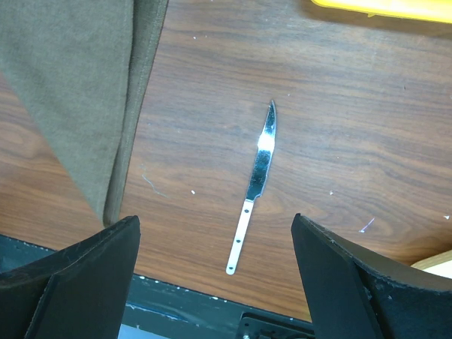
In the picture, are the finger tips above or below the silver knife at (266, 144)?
In the picture, the finger tips are below the silver knife at (266, 144).
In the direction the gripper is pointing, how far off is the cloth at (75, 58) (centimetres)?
It's 23.9 cm.
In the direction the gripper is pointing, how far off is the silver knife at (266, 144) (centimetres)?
It's 16.4 cm.
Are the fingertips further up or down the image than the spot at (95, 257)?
The fingertips are further up in the image.
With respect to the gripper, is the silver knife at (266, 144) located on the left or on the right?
Right, I think.
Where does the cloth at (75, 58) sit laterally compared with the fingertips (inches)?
It comes to 6.3 in to the left.
